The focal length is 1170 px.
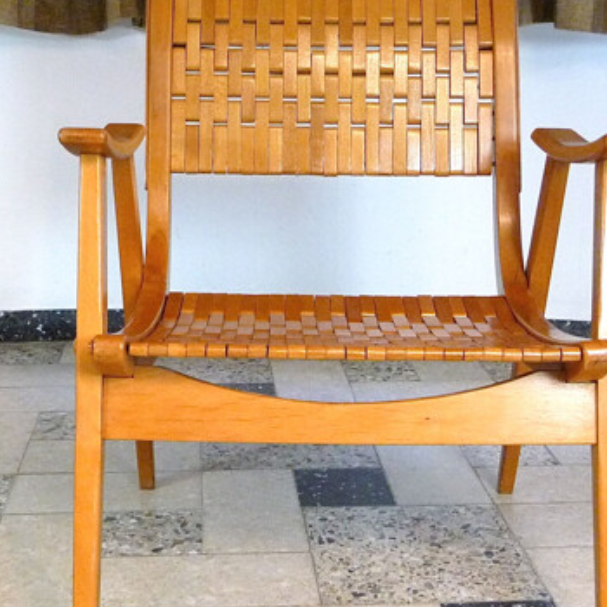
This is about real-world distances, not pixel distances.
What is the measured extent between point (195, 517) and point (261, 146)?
0.66 metres

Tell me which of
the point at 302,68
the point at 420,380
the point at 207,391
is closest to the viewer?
the point at 207,391

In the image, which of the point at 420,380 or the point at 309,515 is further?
the point at 420,380

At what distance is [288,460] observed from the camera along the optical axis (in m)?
2.26

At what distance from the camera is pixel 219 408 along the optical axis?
144cm

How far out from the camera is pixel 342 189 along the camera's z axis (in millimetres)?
2885

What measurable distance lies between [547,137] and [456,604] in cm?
69

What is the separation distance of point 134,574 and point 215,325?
45 centimetres

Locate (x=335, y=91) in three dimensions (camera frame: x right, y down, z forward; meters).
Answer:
(0.05, -0.32, 1.76)

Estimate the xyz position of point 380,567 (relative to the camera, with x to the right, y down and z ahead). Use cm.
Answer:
(12, 41, 182)

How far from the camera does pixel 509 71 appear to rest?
1.75 metres

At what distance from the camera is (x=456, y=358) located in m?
1.41

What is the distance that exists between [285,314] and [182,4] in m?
0.49

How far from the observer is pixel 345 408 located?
1.41 m

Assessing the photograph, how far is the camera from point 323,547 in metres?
1.89

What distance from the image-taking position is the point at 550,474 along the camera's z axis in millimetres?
2196

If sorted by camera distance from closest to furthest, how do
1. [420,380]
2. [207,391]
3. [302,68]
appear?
[207,391] → [302,68] → [420,380]

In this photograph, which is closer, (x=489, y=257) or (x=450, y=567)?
(x=450, y=567)

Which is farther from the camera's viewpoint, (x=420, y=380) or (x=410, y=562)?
(x=420, y=380)

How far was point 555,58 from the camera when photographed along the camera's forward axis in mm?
2793

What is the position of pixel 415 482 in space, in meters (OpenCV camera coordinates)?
(0.21, 0.33, 2.16)

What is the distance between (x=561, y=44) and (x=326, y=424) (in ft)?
5.45

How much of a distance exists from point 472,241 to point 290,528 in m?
1.20
